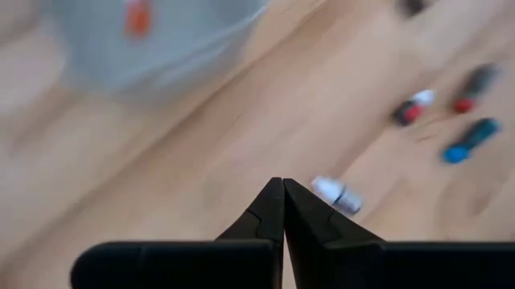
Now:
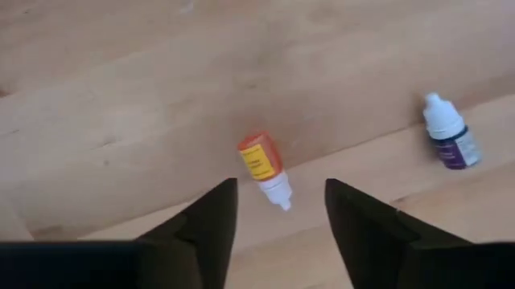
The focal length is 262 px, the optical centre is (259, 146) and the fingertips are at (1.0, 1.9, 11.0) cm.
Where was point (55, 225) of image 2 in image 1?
out of view
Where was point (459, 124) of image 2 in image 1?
[337, 189]
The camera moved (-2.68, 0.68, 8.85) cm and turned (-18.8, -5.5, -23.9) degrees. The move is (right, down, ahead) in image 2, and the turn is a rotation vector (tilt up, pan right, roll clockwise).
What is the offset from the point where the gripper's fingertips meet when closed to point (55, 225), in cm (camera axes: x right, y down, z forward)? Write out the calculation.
Match in image 1: out of view, so can't triangulate
Depth by eye ≈ 16.9 cm
Right of the camera ≈ -13.4 cm
Down from the camera ≈ 5.1 cm
Offset = (right, down, depth) - fingertips = (-13.4, 5.1, 16.9) - (1.0, 1.9, 11.0) = (-14.4, 3.2, 5.9) cm
Would the fingertips close on that exact spot? no
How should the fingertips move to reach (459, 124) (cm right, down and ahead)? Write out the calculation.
Match in image 1: (337, 189)
Lens distortion: small
Without the rotation = (337, 189) rotated by (18.8, 5.5, 23.9) degrees = (356, 138)
Disparity in x = 356 - 459 = -103 px
Pixels from centre = 356 - 259 = 97 px
Depth = (focal length * move right - pixels from centre * move ahead) / disparity = (262 * (-2.68) - 97 * 8.85) / (-103) = (-702.16 - 858.45) / (-103) = -1560.61 / (-103) = 15.2 cm
Right of the camera ≈ 11.8 cm
Down from the camera ≈ -1.3 cm
Offset = (right, down, depth) - fingertips = (11.8, -1.3, 15.2) - (1.0, 1.9, 11.0) = (10.8, -3.2, 4.2) cm
Would the fingertips close on that exact spot? no
